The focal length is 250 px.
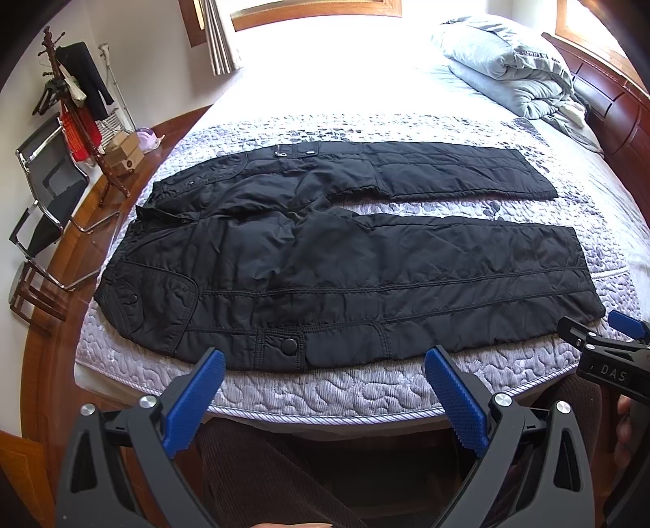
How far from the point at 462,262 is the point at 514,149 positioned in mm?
492

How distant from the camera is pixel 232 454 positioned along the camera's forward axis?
0.216 metres

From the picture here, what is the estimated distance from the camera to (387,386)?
0.235 m

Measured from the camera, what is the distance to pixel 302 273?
28.7cm

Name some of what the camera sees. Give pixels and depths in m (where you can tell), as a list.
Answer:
- hip pocket snap [289,345]: 0.250 m
- chair [45,195]
- coat rack [87,137]
- folded grey duvet [508,65]

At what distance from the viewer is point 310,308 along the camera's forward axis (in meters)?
0.270

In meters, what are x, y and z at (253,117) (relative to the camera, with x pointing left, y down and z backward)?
(0.235, -0.524, -0.678)

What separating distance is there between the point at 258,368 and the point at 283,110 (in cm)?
79.3

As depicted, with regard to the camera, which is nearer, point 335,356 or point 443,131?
point 335,356

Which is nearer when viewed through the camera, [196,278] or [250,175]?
[196,278]

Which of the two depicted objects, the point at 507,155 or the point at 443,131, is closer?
the point at 507,155

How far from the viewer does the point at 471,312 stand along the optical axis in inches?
10.31

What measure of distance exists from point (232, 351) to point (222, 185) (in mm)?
286

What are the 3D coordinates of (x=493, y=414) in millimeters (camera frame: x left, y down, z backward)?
(-58, 47, -61)

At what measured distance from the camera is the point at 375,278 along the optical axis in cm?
28.8

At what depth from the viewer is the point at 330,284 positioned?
0.283m

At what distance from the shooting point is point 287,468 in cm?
21.7

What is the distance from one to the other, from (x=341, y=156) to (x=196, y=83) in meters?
2.242
